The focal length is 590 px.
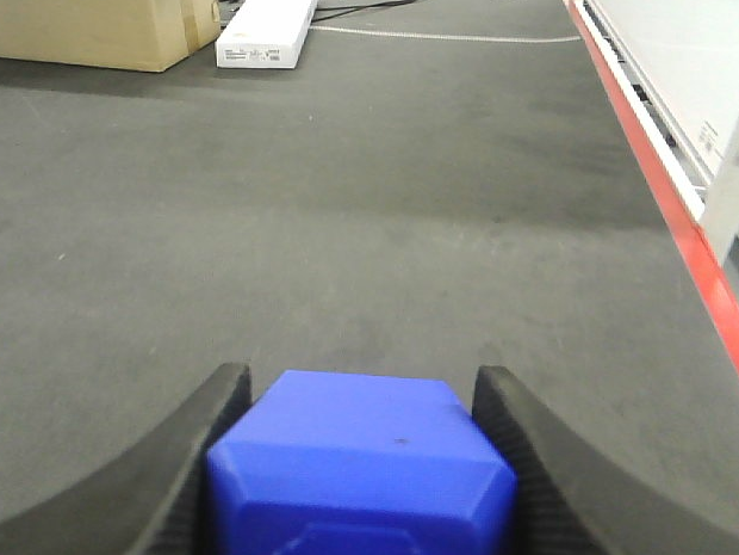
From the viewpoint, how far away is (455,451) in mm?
96

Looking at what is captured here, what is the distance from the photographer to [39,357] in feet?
1.571

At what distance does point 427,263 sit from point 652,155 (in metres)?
0.417

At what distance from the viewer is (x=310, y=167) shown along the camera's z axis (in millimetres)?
756

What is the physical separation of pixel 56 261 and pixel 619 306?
21.17 inches

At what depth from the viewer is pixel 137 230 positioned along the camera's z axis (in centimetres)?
63.3

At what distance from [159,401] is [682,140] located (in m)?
0.707

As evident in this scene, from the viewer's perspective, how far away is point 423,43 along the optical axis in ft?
4.000

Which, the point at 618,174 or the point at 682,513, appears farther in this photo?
the point at 618,174

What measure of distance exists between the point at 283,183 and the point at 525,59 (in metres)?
0.654

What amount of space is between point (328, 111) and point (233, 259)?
0.408 meters

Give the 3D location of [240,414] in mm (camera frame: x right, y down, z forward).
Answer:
(-24, 25, 109)

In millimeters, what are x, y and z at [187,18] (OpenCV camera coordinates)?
(-337, -481, 1089)

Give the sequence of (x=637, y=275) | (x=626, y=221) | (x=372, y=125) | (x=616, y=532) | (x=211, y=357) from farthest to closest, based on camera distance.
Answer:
(x=372, y=125)
(x=626, y=221)
(x=637, y=275)
(x=211, y=357)
(x=616, y=532)

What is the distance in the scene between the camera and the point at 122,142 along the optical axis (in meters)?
0.807

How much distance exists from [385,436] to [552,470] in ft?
0.089

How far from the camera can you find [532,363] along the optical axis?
47.9cm

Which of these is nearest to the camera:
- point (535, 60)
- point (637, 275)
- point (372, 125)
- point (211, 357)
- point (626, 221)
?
point (211, 357)

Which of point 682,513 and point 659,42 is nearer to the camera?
point 682,513

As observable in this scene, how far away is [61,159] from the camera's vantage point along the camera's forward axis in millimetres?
765

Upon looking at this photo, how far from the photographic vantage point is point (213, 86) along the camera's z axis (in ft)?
3.254

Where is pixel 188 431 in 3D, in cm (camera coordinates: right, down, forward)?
(-2.9, 2.5, 9.5)

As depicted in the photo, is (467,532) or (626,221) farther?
(626,221)
